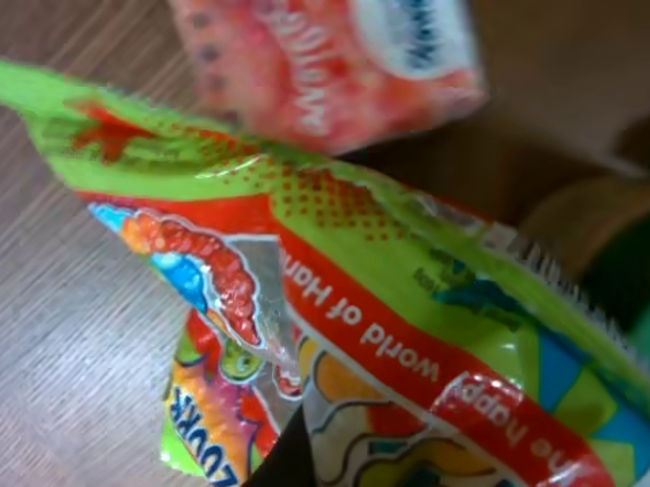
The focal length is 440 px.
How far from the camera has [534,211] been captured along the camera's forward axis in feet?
0.46

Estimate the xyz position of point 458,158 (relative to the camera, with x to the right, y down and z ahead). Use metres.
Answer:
(0.044, -0.028, 0.141)

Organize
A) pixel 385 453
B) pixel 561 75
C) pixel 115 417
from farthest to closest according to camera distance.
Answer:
1. pixel 115 417
2. pixel 561 75
3. pixel 385 453

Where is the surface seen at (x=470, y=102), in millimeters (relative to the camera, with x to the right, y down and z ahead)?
(46, -45, 135)

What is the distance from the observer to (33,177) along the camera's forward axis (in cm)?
16.9

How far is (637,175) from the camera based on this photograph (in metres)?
0.13

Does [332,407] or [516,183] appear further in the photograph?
[516,183]

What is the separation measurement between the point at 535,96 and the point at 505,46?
0.02m

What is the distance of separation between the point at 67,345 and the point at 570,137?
0.20m

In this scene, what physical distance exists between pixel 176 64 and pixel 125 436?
0.14m

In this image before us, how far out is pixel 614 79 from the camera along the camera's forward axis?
129 mm

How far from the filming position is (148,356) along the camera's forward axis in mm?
174

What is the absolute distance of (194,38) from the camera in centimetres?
14.8

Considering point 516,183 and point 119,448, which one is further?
point 119,448

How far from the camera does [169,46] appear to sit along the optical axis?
15.2cm

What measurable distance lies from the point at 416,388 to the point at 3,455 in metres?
0.21

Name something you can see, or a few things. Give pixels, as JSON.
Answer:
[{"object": "pink packet", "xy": [339, 68]}]

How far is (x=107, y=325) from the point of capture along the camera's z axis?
0.17 metres
